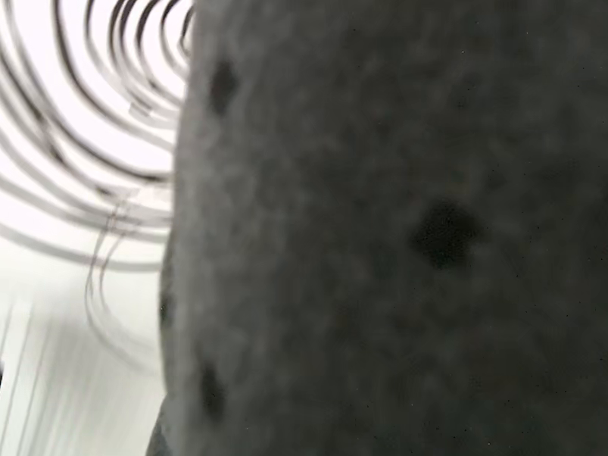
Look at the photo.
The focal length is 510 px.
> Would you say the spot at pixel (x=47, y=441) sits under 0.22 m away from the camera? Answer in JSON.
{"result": false}
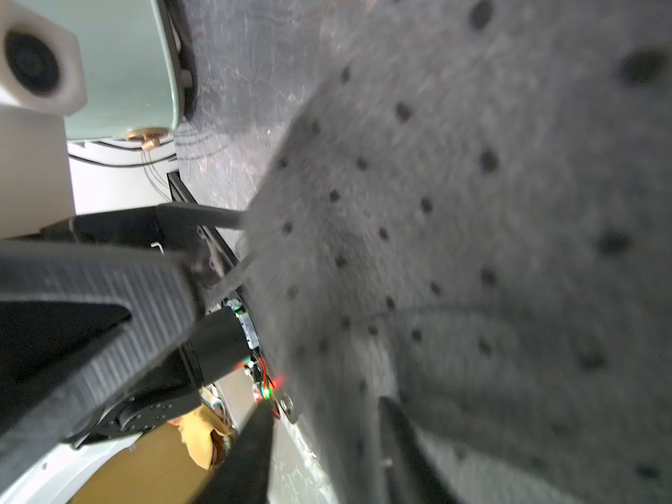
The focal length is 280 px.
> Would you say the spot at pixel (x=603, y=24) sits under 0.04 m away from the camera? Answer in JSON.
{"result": false}
